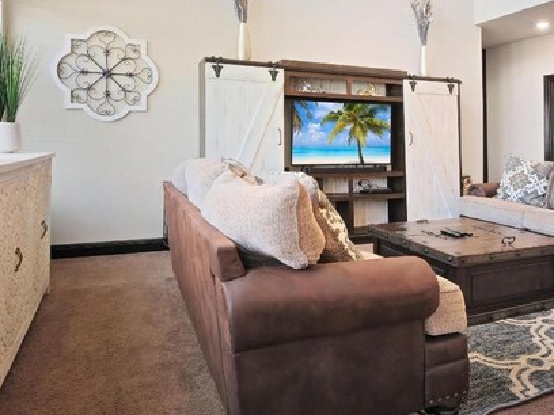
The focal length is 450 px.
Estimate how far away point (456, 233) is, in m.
3.238
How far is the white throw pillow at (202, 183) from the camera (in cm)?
231.4
